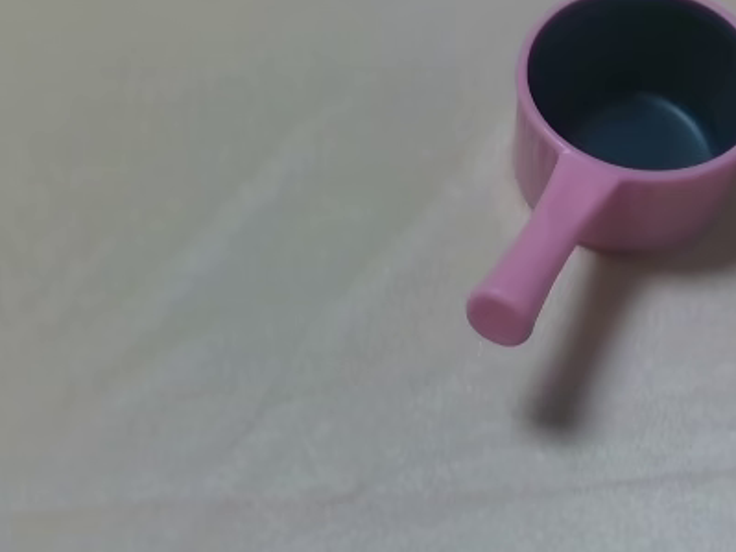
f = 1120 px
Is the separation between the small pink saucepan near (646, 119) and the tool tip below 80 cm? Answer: Yep.
